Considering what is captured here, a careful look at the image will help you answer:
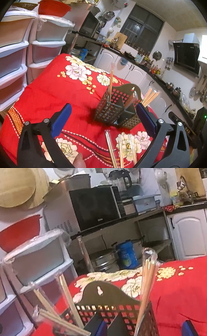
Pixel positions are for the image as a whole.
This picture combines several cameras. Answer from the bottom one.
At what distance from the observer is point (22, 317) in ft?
2.34

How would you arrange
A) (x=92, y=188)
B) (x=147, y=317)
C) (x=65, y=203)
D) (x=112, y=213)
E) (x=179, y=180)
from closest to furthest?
(x=147, y=317) → (x=65, y=203) → (x=92, y=188) → (x=112, y=213) → (x=179, y=180)

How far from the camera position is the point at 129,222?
1266mm

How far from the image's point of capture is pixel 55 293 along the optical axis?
0.82m

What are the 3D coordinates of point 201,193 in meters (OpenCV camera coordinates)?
(1.190, -0.823, 1.806)

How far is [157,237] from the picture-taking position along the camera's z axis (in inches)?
73.22

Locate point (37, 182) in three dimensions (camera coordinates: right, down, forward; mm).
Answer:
(-513, -530, 1121)

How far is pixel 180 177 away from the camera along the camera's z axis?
5.633 ft

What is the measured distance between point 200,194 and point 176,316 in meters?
2.04

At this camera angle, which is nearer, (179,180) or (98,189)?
(98,189)

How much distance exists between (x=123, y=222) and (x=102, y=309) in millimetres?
996

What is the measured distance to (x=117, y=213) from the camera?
120.2 cm

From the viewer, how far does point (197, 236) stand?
1560 mm

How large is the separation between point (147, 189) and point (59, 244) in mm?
1535

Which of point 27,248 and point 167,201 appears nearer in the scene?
point 27,248

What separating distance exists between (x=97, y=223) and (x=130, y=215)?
0.38 meters

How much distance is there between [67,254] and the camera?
92.9 cm
